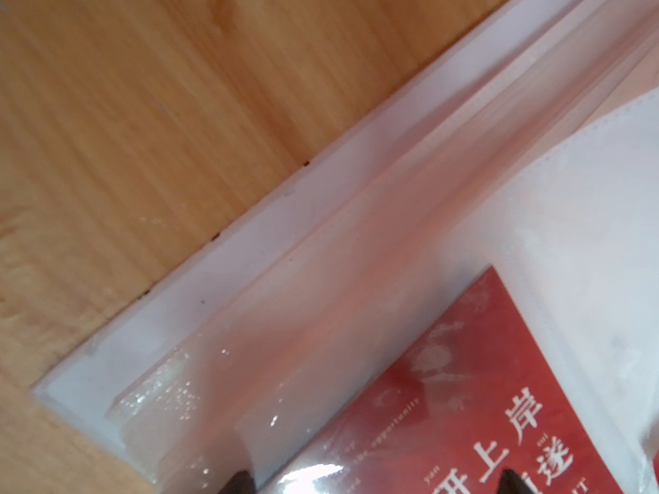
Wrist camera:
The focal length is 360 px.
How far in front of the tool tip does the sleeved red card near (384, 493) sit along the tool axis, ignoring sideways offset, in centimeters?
Roughly 1.3cm.
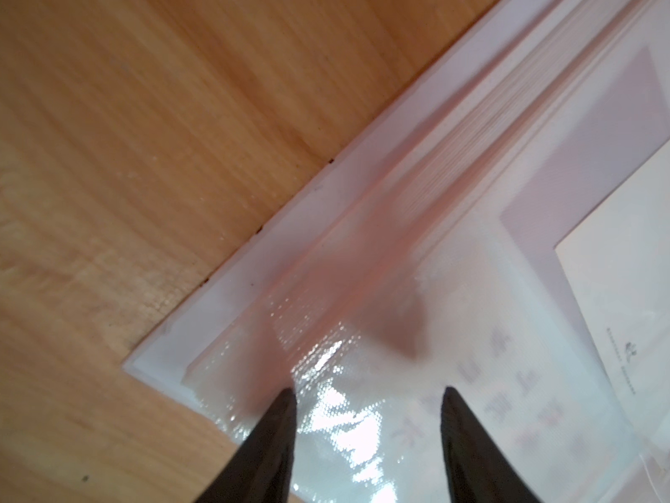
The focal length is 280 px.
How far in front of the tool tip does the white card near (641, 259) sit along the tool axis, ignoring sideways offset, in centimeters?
Roughly 5.5cm.
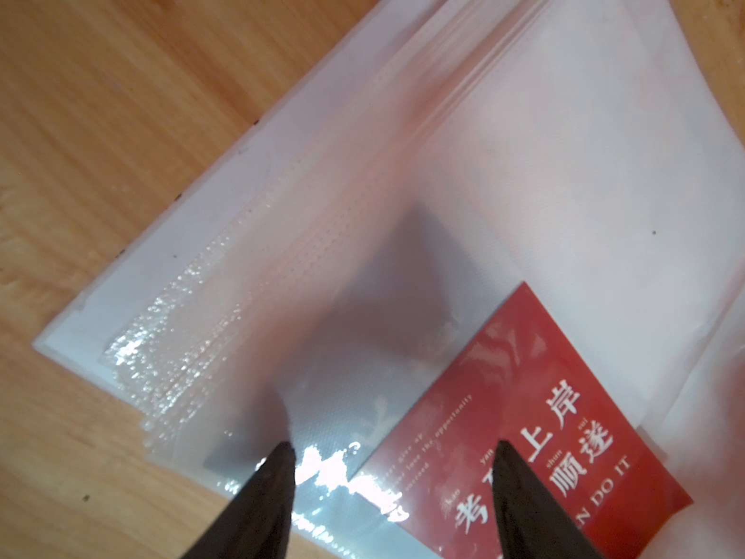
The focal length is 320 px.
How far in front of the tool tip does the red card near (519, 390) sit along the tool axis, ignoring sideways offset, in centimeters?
Roughly 3.6cm.
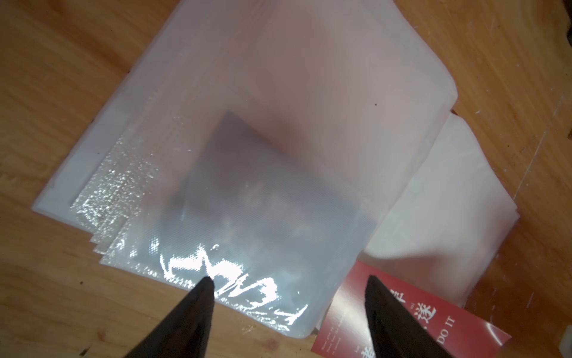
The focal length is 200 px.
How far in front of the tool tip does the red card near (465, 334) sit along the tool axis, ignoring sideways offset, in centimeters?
Roughly 3.8cm.
